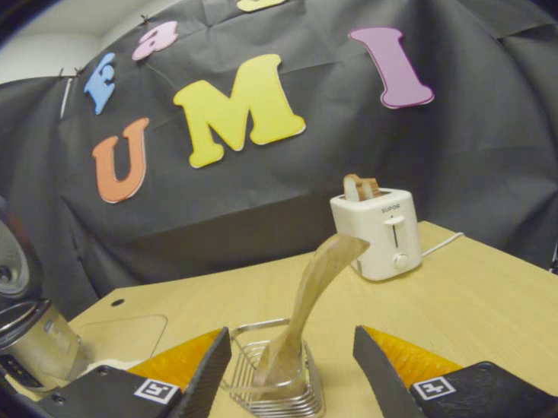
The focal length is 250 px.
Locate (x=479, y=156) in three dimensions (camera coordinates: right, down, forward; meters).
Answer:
(0.550, -0.190, 0.518)

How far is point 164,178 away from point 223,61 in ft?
1.523

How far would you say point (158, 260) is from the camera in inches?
31.63

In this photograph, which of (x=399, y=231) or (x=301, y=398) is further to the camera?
(x=399, y=231)

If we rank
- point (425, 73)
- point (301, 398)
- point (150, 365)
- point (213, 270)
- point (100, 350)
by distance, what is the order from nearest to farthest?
point (150, 365)
point (301, 398)
point (100, 350)
point (425, 73)
point (213, 270)

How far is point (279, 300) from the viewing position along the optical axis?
457 mm

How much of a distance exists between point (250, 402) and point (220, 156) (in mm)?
658

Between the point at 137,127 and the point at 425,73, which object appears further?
the point at 137,127

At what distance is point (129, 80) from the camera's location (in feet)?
2.533

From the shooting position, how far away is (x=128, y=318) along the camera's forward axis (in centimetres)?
51.2

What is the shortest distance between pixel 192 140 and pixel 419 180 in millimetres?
652

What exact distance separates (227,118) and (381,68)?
44.3cm

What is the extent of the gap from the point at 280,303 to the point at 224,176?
42.4 centimetres

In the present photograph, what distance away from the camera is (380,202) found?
1.355 feet

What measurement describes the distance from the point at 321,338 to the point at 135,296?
2.204 ft

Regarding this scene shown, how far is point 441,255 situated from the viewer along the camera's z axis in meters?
0.440

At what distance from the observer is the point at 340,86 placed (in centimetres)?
56.2

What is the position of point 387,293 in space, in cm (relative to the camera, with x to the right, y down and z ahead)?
(18.6, 15.8, 37.4)

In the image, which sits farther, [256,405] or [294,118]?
[294,118]

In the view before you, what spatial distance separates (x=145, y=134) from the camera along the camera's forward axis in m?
0.761

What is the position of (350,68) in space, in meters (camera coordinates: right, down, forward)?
(0.179, -0.430, 0.543)

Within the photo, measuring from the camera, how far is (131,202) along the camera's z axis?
2.600 ft

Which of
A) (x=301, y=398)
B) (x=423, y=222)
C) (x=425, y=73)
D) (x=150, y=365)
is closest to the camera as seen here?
(x=150, y=365)
